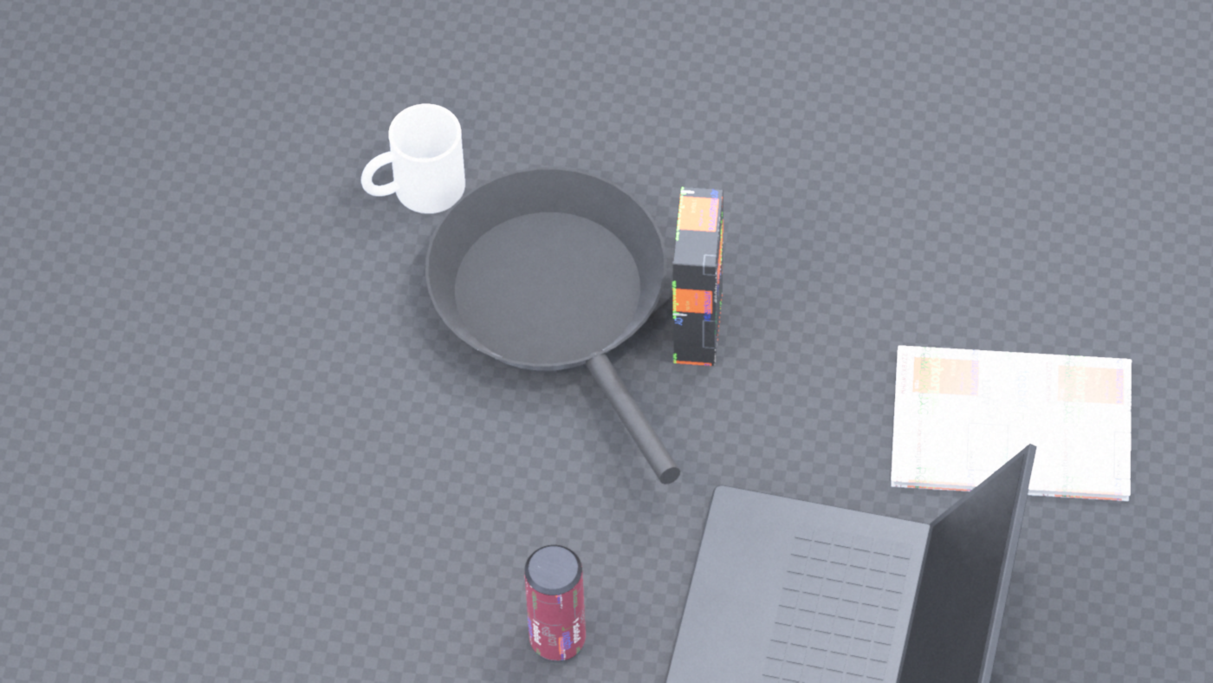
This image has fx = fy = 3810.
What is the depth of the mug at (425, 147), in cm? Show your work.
True size ≈ 10.6 cm
Endpoints: (404, 205), (441, 107)
Apparent size = √((441 − 404)² + (205 − 107)²) = 105 px
Depth = focal length × true size ÷ apparent size = 3810 × 10.6 ÷ 105 = 384.6 cm
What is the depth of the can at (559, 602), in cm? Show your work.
True size ≈ 5.3 cm
Endpoints: (526, 605), (583, 600)
Apparent size = √((583 − 526)² + (605 − 600)²) = 57 px
Depth = focal length × true size ÷ apparent size = 3810 × 5.3 ÷ 57 = 354.3 cm
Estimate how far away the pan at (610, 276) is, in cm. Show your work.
True size ≈ 19.2 cm
Endpoints: (543, 370), (652, 219)
Apparent size = √((652 − 543)² + (370 − 219)²) = 186 px
Depth = focal length × true size ÷ apparent size = 3810 × 19.2 ÷ 186 = 393.3 cm
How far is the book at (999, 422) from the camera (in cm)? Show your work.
True size ≈ 22.7 cm
Endpoints: (895, 416), (1129, 430)
Apparent size = √((1129 − 895)² + (430 − 416)²) = 234 px
Depth = focal length × true size ÷ apparent size = 3810 × 22.7 ÷ 234 = 369.6 cm
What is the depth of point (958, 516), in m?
3.574
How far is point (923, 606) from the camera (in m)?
3.561
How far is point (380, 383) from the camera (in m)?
3.754
